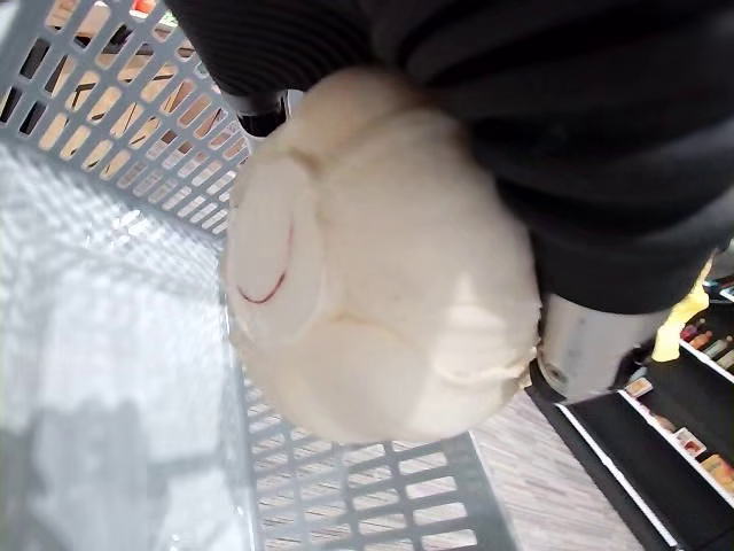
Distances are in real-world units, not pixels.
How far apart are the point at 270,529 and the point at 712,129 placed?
28.7 centimetres

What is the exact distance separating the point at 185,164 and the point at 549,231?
0.270 m

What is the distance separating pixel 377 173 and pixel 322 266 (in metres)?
0.020

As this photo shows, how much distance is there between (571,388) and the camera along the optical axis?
91 millimetres

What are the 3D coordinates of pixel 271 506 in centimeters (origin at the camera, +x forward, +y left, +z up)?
(23.9, 7.3, -15.2)

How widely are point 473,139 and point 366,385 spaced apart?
0.163 feet

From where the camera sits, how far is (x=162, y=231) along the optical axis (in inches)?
11.29

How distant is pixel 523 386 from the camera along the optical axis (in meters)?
0.095

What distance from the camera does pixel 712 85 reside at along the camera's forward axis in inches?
1.63

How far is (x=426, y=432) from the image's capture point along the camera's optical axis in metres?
0.077

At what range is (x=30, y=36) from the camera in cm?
16.0

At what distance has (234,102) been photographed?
0.096 metres

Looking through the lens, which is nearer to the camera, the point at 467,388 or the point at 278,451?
the point at 467,388

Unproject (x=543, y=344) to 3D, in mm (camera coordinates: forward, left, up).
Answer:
(85, -41, -14)

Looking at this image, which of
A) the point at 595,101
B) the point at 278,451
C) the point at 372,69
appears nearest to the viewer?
the point at 595,101

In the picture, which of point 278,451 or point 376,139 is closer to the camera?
point 376,139

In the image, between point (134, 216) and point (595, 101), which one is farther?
point (134, 216)

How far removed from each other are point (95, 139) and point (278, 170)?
9.22 inches

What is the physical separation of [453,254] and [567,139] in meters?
0.024

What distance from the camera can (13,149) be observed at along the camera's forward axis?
0.704ft

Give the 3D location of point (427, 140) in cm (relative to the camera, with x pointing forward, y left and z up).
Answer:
(6.4, -0.9, 2.7)

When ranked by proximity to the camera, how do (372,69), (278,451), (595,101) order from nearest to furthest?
(595,101) < (372,69) < (278,451)

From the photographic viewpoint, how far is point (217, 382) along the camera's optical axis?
268 millimetres
